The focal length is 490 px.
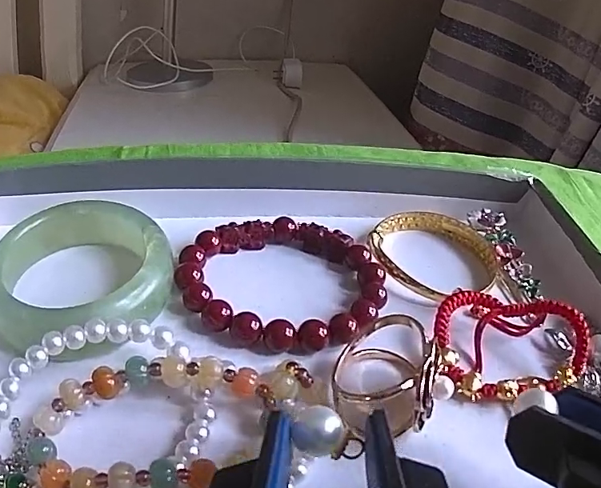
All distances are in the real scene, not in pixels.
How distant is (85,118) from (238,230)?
0.554 meters

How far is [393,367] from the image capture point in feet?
0.576

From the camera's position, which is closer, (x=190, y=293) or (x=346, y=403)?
(x=346, y=403)

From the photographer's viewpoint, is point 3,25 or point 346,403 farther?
point 3,25

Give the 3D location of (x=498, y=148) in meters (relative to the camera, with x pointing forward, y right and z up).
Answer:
(0.729, 0.310, 0.158)

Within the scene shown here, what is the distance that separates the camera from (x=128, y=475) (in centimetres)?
11.2

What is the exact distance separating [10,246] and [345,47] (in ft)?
2.961

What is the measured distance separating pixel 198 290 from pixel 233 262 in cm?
3.2

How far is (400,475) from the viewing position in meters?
0.088

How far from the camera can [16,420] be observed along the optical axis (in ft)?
0.430

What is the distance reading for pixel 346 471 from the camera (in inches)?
5.51

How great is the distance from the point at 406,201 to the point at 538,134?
56.1cm

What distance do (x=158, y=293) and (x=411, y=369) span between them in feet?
0.318

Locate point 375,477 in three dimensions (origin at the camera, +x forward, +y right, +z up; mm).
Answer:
(92, 15, -47)

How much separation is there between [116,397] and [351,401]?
3.11 inches

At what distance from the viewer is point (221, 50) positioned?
35.65 inches

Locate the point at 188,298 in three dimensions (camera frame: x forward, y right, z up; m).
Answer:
(0.180, -0.042, -0.019)

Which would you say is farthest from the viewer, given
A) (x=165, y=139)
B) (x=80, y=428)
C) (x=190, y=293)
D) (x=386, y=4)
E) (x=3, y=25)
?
(x=386, y=4)

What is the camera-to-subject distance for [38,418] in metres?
0.125

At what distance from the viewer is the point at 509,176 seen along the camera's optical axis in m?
0.252

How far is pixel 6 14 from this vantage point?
28.38 inches

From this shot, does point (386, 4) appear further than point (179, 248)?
Yes

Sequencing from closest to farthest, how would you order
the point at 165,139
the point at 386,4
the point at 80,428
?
the point at 80,428 → the point at 165,139 → the point at 386,4
